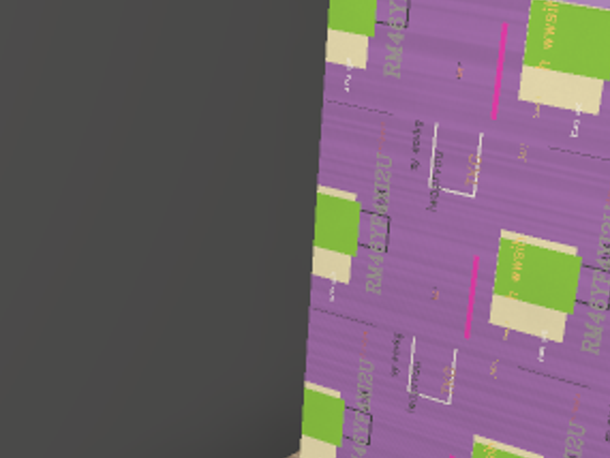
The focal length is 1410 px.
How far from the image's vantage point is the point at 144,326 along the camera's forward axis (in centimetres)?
39.6

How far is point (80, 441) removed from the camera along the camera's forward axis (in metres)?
0.39

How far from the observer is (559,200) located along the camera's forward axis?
1.066 ft

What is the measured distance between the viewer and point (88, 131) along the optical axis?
357 millimetres
